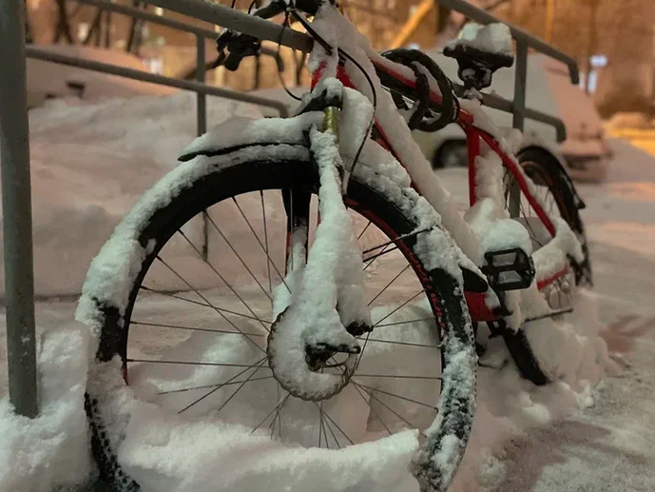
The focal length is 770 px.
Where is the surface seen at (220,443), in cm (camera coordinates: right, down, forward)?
(-24, 44, 176)

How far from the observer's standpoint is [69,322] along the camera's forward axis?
1780 mm

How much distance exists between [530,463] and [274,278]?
1.05 m

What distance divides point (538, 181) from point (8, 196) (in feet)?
8.61

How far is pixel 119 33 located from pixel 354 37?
50.8 m

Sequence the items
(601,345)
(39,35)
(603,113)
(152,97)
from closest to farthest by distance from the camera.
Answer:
(601,345) → (152,97) → (39,35) → (603,113)

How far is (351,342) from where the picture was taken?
1755 mm

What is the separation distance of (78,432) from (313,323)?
544 mm

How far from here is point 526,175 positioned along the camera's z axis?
128 inches

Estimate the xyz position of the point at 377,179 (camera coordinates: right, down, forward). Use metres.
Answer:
(0.13, -0.17, 2.02)

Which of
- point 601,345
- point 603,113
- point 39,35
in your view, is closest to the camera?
point 601,345

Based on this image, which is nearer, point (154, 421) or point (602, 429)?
point (154, 421)

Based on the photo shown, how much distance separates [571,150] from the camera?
10.5 meters

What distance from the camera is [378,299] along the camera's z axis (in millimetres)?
2576

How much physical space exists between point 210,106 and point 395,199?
21.5ft

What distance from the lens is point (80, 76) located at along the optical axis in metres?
10.0

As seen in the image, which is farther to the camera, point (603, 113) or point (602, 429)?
point (603, 113)

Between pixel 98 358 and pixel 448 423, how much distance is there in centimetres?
92

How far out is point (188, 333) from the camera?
258 centimetres

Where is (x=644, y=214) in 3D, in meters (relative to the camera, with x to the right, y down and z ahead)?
(3.58, -0.35, 8.49)

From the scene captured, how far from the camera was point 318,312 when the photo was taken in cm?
176

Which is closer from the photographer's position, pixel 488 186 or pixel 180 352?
pixel 180 352

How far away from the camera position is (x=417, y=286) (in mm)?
2364
